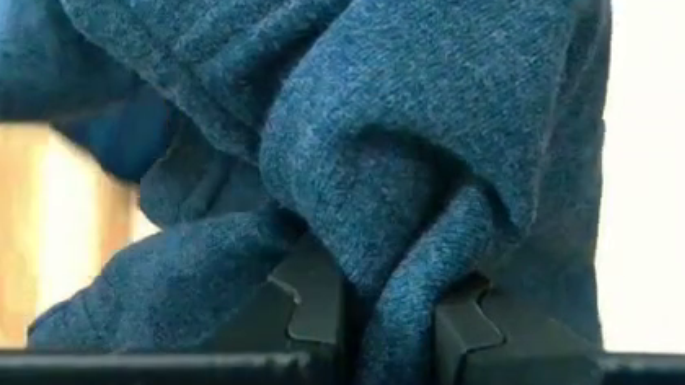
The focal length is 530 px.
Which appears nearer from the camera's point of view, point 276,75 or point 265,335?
point 265,335

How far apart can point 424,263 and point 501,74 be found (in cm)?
3.1

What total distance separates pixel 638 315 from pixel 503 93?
8.60 inches

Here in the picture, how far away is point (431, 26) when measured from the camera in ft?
0.269

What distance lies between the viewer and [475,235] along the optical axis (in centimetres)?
7.9

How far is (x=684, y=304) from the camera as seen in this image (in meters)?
0.255

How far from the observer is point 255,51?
0.094 meters

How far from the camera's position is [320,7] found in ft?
0.307

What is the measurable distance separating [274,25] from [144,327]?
6.4 centimetres

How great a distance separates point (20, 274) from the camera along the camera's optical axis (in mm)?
279

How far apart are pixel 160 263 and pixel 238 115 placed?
35 millimetres

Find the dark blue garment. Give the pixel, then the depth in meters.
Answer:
(395, 273), 0.079 meters

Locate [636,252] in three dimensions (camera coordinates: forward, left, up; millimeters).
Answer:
(266, -143, -28)

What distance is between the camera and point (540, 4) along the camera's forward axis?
84 mm

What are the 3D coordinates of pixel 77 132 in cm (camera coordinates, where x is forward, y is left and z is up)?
(29.5, 15.4, 3.4)

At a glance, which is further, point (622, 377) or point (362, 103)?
point (362, 103)

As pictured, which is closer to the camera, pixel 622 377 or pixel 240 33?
pixel 622 377

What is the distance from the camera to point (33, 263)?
0.282 metres
